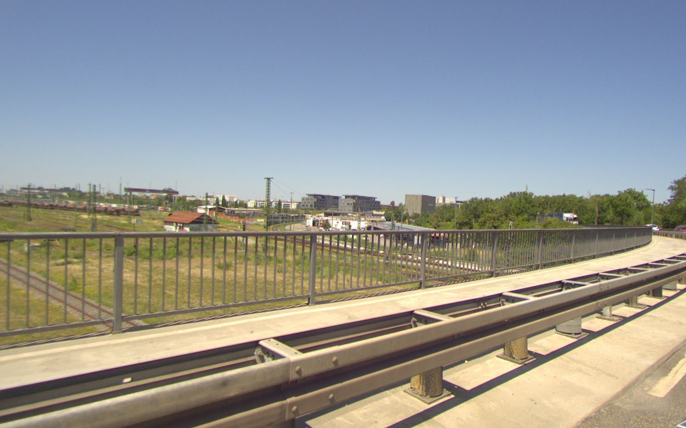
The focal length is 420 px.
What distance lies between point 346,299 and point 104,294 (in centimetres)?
2473

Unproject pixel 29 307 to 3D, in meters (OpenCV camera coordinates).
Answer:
(-27.05, 7.78, 36.76)

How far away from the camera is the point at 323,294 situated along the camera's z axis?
1817 inches

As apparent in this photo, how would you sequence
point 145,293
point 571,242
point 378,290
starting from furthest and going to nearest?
point 378,290
point 145,293
point 571,242

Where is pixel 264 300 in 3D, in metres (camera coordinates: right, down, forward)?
(-7.95, 8.48, 42.29)

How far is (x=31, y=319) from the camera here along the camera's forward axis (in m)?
32.8

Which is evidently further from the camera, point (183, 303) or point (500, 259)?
point (183, 303)

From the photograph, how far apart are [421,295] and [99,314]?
106 ft

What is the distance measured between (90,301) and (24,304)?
5.05 meters

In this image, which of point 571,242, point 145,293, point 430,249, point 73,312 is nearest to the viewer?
point 430,249

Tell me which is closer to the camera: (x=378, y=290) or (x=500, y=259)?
(x=500, y=259)

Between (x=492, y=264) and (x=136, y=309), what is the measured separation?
120ft

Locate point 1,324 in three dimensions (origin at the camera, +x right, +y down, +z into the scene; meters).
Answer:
(-25.09, 7.88, 31.38)

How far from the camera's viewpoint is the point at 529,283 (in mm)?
7999

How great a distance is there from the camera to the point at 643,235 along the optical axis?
64.5ft

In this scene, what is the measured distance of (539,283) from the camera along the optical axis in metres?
8.14

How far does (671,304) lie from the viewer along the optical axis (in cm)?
668

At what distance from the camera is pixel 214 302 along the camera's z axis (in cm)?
4038

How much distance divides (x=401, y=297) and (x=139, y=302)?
26597 millimetres

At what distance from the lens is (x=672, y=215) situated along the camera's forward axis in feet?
253

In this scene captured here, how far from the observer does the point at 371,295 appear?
46.6m

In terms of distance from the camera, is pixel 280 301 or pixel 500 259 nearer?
pixel 500 259

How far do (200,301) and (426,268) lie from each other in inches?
1459
